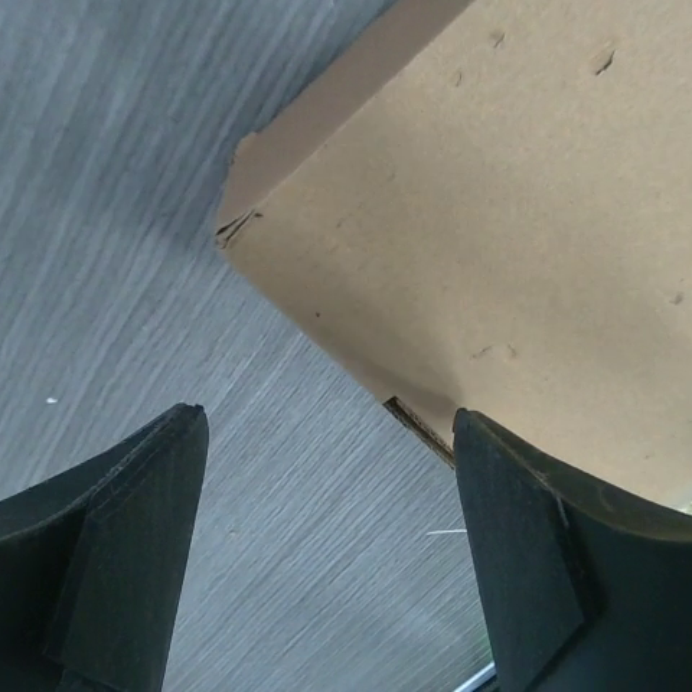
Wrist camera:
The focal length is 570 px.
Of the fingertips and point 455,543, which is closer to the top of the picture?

the fingertips

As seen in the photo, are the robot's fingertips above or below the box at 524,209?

below

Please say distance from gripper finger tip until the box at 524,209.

2.8 inches

